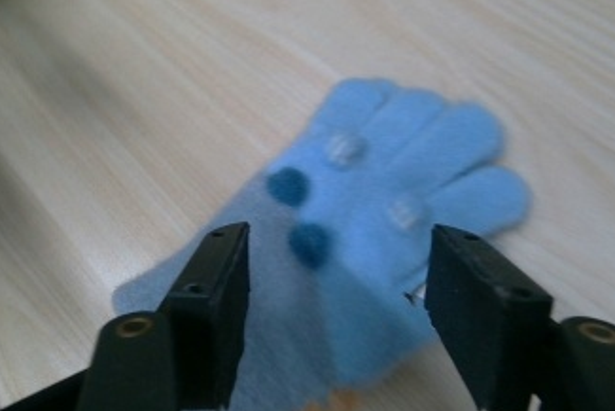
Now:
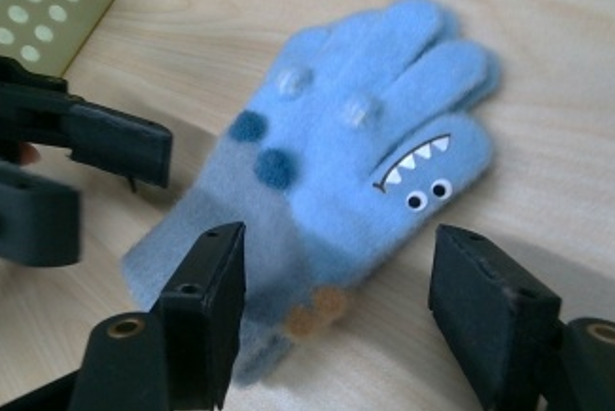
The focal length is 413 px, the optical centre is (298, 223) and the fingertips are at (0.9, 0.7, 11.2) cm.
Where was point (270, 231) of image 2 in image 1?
[292, 306]
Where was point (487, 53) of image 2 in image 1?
[525, 191]
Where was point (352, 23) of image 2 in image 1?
[412, 101]
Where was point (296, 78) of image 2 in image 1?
[350, 151]
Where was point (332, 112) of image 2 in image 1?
[379, 201]
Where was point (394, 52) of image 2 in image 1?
[449, 158]
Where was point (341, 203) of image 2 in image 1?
[373, 301]
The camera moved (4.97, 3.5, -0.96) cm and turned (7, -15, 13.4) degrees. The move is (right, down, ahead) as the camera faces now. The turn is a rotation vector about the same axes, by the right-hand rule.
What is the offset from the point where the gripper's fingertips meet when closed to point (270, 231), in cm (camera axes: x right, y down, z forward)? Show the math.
Same point in image 1: (292, 306)
Lens distortion: small
With the camera's turn undone = (292, 306) rotated by (-7, 15, -13.4) degrees = (430, 350)
Disparity in x = 430 - 270 = 160 px
Pixels from centre = 430 - 298 = 132 px
Depth = (focal length * move right - pixels from centre * move ahead) / disparity = (413 * 4.97 - 132 * (-0.96)) / 160 = (2052.61 - (-126.72)) / 160 = 2179.33 / 160 = 13.6 cm
Right of the camera = (x - centre x) * depth / focal length = (270 - 298) * 13.6 / 413 = -0.9 cm
Down from the camera = (y - centre y) * depth / focal length = (231 - 223) * 13.6 / 413 = 0.3 cm
Offset = (right, down, depth) - fingertips = (-0.9, 0.3, 13.6) - (0.9, 0.7, 11.2) = (-1.8, -0.4, 2.4) cm
Is that point where the fingertips would close? no
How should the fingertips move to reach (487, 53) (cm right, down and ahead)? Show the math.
Same point in image 1: (525, 191)
Lens distortion: small
With the camera's turn undone = (525, 191) rotated by (-7, 15, -13.4) degrees = (678, 164)
Disparity in x = 678 - 487 = 191 px
Pixels from centre = 678 - 298 = 380 px
Depth = (focal length * move right - pixels from centre * move ahead) / disparity = (413 * 4.97 - 380 * (-0.96)) / 191 = (2052.61 - (-364.8)) / 191 = 2417.41 / 191 = 12.7 cm
Right of the camera = (x - centre x) * depth / focal length = (487 - 298) * 12.7 / 413 = 5.8 cm
Down from the camera = (y - centre y) * depth / focal length = (53 - 223) * 12.7 / 413 = -5.2 cm
Offset = (right, down, depth) - fingertips = (5.8, -5.2, 12.7) - (0.9, 0.7, 11.2) = (4.9, -5.9, 1.5) cm
Is that point where the fingertips would close? no
